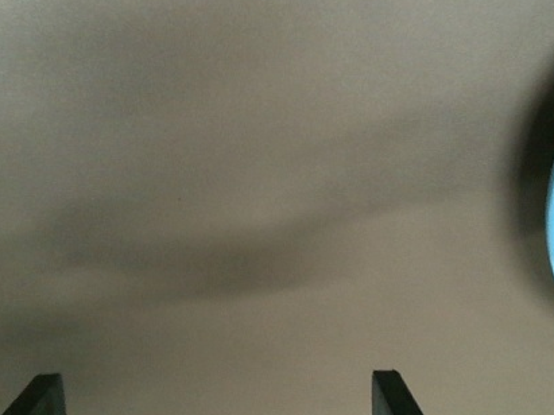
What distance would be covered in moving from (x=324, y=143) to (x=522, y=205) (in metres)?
0.090

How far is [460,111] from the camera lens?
0.208 meters

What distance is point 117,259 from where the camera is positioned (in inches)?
9.71

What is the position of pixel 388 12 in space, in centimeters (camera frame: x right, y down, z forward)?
(4.1, -7.2, 19.0)

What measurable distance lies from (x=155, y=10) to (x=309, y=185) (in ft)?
0.309

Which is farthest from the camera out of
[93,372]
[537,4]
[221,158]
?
[93,372]

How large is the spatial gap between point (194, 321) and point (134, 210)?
68 mm

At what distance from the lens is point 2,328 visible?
10.63 inches

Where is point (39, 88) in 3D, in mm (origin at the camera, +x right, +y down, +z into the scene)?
(-97, -49, 206)

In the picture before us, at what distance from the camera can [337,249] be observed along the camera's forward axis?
9.52 inches

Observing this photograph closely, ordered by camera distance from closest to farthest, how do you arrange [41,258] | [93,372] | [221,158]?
1. [221,158]
2. [41,258]
3. [93,372]

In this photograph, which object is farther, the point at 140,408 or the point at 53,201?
the point at 140,408

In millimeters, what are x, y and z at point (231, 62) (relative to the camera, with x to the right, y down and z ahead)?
(-18, -56, 200)

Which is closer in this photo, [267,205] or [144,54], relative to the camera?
[144,54]

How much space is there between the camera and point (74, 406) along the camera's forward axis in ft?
0.980

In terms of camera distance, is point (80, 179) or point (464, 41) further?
point (80, 179)

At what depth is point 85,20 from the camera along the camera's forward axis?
19.3cm

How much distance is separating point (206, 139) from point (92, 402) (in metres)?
0.178

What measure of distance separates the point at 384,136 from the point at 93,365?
19.6cm

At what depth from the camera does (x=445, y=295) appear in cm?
25.3

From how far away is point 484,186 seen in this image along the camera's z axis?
224 mm

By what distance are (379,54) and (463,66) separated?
3.2 cm

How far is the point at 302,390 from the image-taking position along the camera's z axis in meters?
0.287
